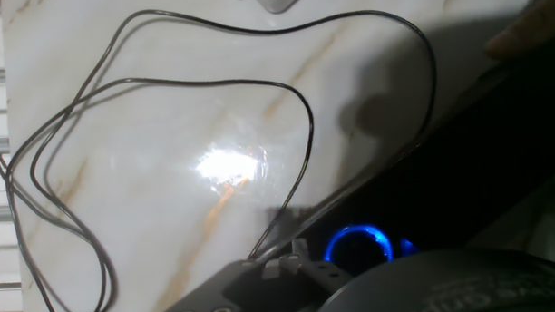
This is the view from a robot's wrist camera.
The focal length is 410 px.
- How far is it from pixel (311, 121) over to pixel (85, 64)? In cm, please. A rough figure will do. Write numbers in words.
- fifteen centimetres
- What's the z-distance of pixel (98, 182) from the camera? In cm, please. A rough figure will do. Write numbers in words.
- twenty-seven centimetres
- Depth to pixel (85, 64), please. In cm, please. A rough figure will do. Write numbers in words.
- twenty-seven centimetres
